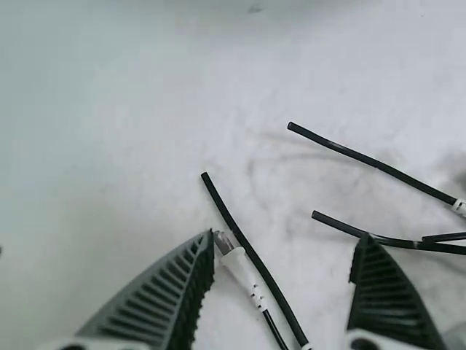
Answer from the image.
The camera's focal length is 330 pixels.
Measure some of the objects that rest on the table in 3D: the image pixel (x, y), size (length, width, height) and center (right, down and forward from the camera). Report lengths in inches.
- white cable connector: [236, 261]; [1.4, 0.6, 0.8]; [0.4, 2.4, 7.6] in

